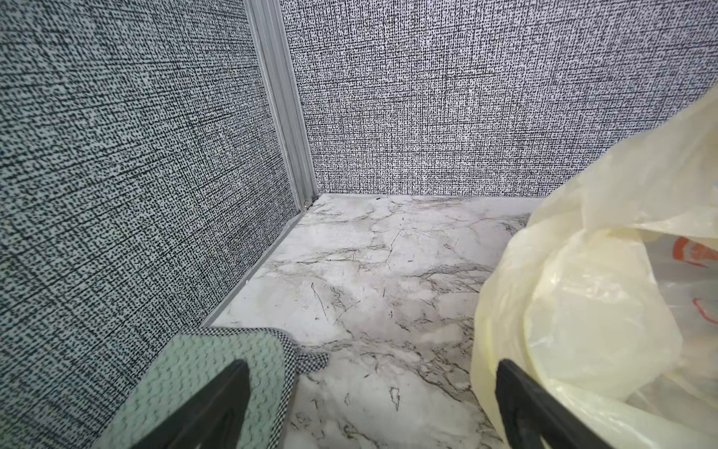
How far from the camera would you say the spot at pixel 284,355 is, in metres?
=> Maybe 0.215 metres.
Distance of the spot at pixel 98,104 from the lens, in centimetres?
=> That's 22.6 centimetres.
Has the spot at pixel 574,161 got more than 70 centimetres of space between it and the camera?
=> No
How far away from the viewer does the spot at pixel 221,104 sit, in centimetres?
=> Looks like 35.2 centimetres.
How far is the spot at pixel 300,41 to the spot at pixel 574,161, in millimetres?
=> The distance is about 495 millimetres.
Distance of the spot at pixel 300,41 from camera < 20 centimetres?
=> No
